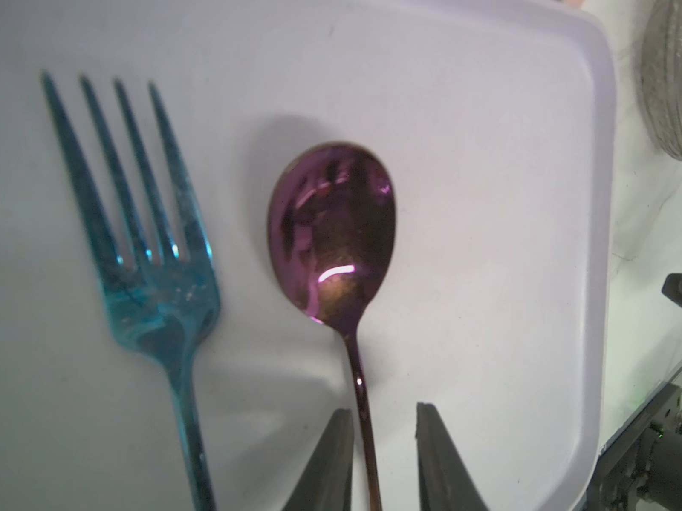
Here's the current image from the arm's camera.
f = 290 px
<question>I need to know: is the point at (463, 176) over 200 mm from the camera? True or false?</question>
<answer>False</answer>
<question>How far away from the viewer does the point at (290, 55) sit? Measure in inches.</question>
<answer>Approx. 3.3 in</answer>
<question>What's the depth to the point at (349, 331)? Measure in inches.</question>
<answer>Approx. 3.6 in</answer>
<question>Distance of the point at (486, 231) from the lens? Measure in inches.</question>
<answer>Approx. 5.0 in</answer>
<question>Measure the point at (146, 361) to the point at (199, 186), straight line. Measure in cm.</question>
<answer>Approx. 4.4 cm</answer>
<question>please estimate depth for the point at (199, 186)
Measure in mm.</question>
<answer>Approx. 78 mm</answer>
